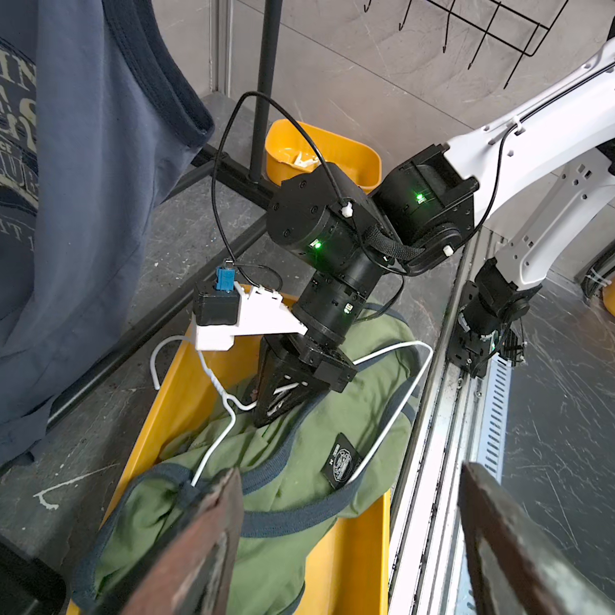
- How big is the sideways gap from the hand to the small bin located at [348, 558], and which way? Give it in meters.
- Roughly 0.001m to the left.
- What's the range from the camera to the small bin located at [348, 558]? Give it in meters.
- 0.361m.
- How far up or down in the gripper frame must the TCP shift to be aligned with the small bin located at [348, 558]? Give it in meters.
- I'd say 0.307m down.
